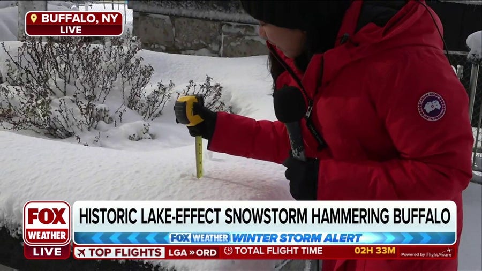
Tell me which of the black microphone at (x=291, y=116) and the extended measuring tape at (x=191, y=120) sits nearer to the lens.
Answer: the black microphone
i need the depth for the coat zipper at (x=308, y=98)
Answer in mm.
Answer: 1627 mm
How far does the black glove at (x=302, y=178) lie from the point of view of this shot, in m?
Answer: 1.539 m
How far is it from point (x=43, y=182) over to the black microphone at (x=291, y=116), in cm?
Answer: 79.5 cm
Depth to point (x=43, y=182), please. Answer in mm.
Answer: 1908 mm
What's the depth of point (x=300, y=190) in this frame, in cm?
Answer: 154.2 cm
